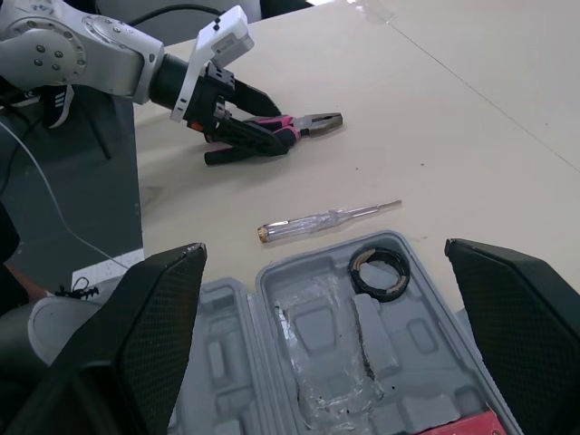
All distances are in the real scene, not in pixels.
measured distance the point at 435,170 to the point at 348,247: 0.138 m
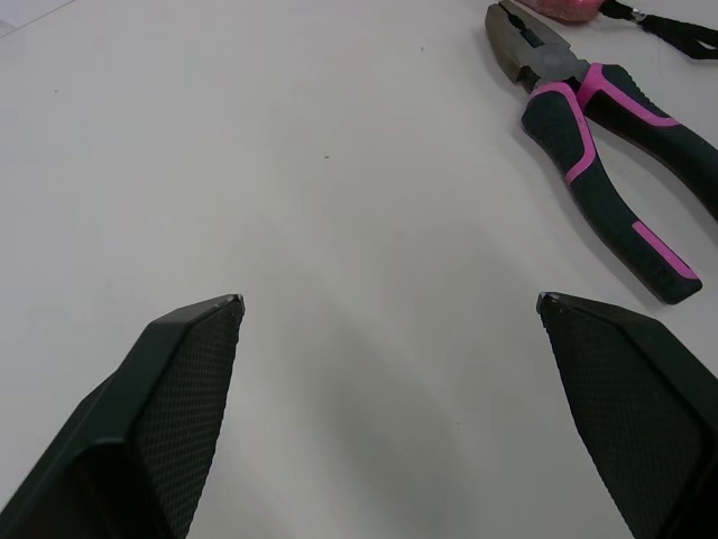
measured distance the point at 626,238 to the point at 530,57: 0.102 m
